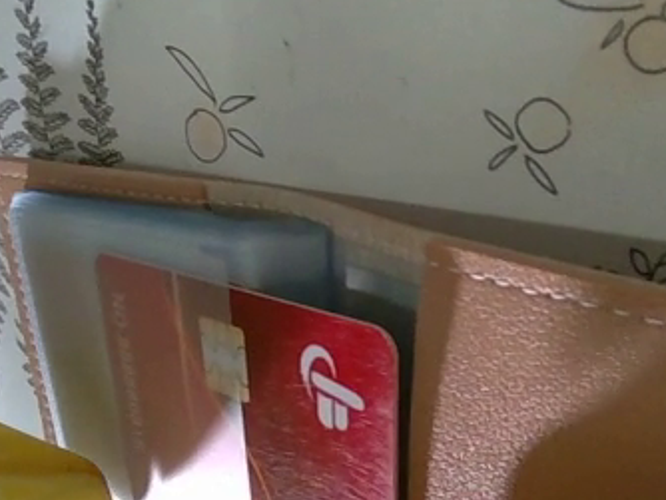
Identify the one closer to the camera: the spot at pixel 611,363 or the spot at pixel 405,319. the spot at pixel 611,363
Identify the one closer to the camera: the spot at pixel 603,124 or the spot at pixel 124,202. the spot at pixel 603,124
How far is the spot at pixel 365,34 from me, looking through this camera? 0.093m
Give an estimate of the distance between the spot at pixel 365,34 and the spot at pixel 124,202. 0.048m
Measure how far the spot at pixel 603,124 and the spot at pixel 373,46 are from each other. 0.028m
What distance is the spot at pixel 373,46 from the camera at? 0.093m
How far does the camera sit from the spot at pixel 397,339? 0.094m
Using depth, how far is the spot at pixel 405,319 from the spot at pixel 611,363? 0.028m
